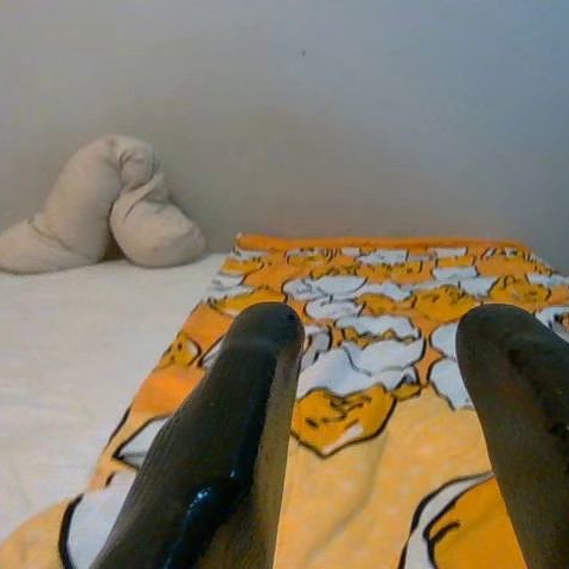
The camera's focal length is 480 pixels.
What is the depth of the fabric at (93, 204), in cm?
109.1
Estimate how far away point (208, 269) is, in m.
1.073
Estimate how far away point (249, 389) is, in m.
0.069
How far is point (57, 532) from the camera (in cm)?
34.1
